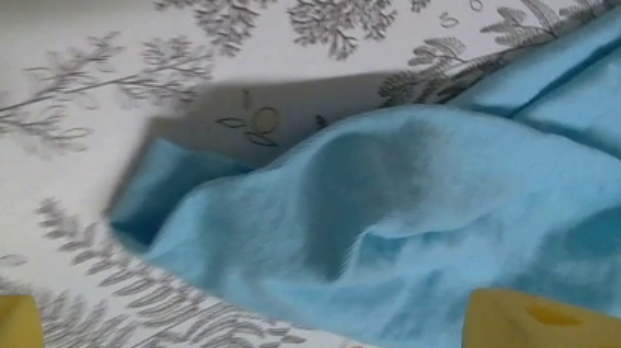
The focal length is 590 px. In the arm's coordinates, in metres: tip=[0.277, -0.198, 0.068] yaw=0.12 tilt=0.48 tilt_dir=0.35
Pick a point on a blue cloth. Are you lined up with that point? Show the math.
Blue cloth: pixel (433, 223)
Where the gripper would land: (155, 193)
Error right in the image ≈ 0.067 m
Error up in the image ≈ -0.018 m
Image right, in the arm's axes = (cos(yaw), sin(yaw)) = (cos(0.12), sin(0.12)) = (0.993, 0.120)
Image up, in the arm's axes = (-sin(yaw), cos(yaw)) = (-0.120, 0.993)
Move = error right × image right + error up × image up = 0.067 × (0.993, 0.120) + (-0.018) × (-0.120, 0.993) = (0.069, -0.010) m
Goal = tip + move = (0.277, -0.198) + (0.069, -0.010) = (0.346, -0.208) m
Distance to move = √(0.069² + (-0.010)²) = 0.070 m
Lined up (within 0.02 m)? 0.070 ≥ 0.02, so no
